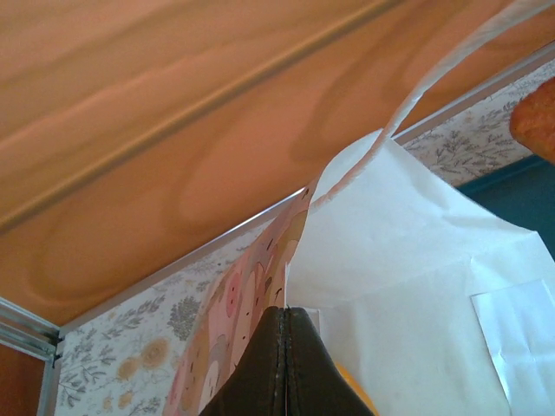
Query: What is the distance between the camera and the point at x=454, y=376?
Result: 22.4 cm
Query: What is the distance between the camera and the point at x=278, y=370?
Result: 6.2 cm
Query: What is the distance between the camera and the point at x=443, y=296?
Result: 24.2 cm
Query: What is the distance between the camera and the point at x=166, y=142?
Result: 44.3 cm
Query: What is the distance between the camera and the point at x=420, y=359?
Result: 23.5 cm
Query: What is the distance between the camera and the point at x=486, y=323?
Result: 22.3 cm
